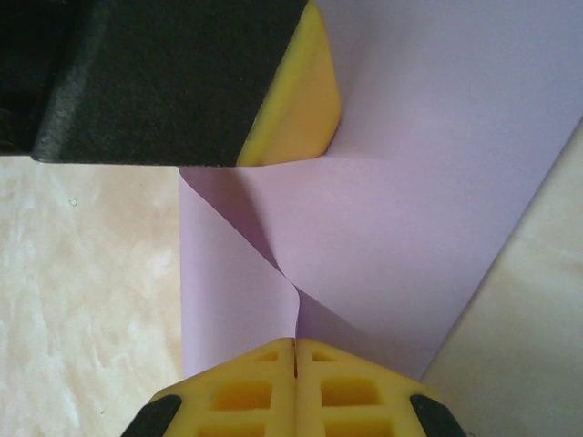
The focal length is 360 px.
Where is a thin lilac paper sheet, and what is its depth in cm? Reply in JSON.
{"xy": [385, 229], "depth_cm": 9.3}
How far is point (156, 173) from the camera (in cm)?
14.2
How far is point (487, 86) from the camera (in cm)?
8.7
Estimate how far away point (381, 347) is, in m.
0.088
